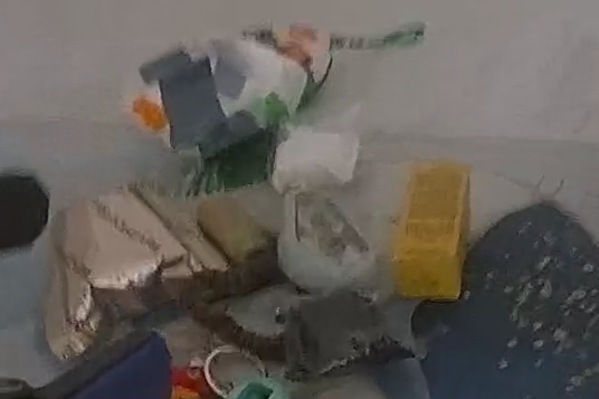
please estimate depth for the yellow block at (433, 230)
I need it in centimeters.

Depth: 40.2 centimeters.

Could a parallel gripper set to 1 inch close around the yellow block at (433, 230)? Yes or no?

No

